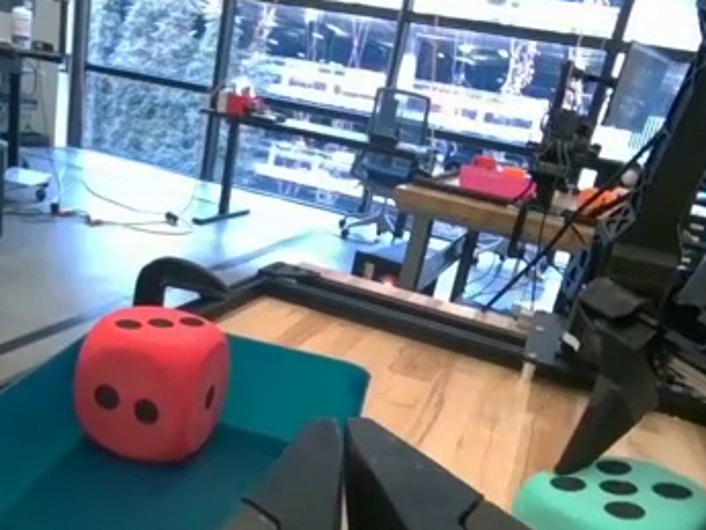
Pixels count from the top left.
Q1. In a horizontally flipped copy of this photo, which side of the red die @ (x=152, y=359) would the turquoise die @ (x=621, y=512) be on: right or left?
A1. Left

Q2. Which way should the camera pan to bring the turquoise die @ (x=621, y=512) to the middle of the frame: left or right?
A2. Right

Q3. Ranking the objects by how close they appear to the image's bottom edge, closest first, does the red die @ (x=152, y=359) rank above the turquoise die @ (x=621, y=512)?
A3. No

